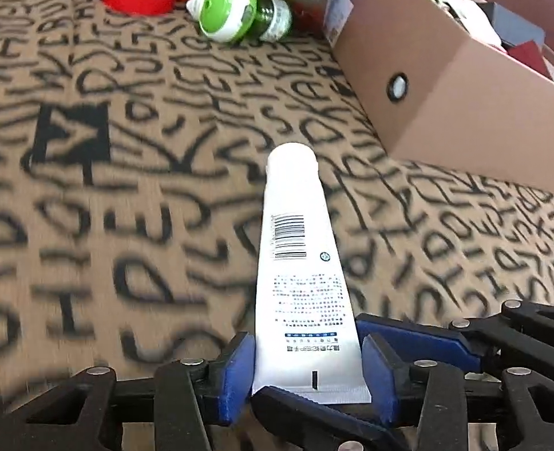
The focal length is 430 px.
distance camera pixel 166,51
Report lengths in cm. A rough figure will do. Around 31 centimeters
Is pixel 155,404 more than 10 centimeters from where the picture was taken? No
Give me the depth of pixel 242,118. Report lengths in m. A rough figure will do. Around 0.28 meters
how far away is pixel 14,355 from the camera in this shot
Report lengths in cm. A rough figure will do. Around 13 centimeters
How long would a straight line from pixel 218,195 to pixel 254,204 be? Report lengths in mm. Around 20 millimeters
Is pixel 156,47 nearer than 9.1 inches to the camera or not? No
